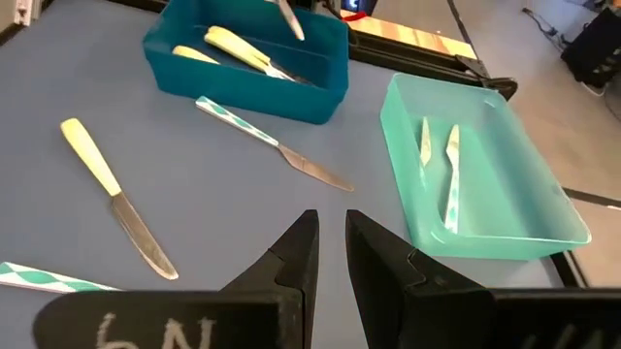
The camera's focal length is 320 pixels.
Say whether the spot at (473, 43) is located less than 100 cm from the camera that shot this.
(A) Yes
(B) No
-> B
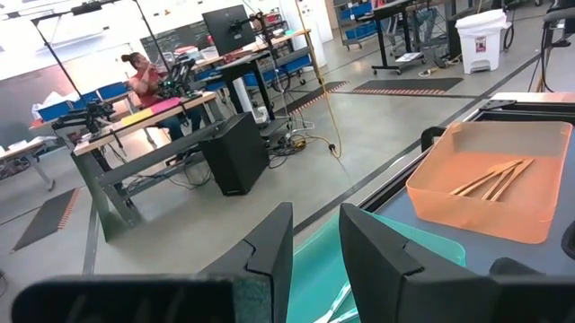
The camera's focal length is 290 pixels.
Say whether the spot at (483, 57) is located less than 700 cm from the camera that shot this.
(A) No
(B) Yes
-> B
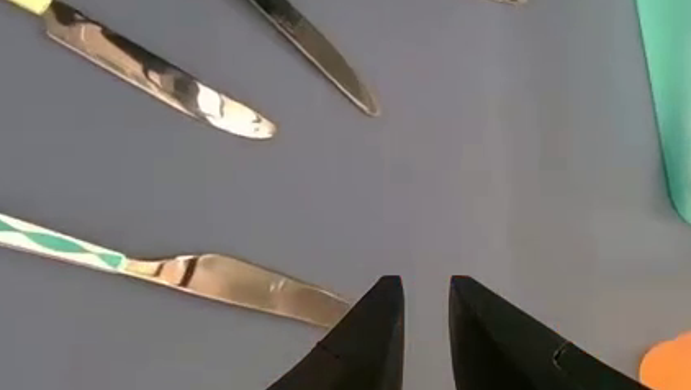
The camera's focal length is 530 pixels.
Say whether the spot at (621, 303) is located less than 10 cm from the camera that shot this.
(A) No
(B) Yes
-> A
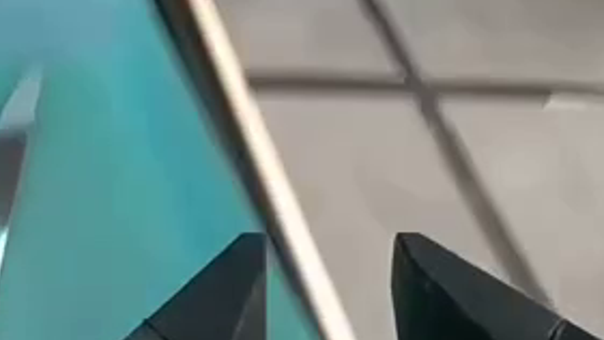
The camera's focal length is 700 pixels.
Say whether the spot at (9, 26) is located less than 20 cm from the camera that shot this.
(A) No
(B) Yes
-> A
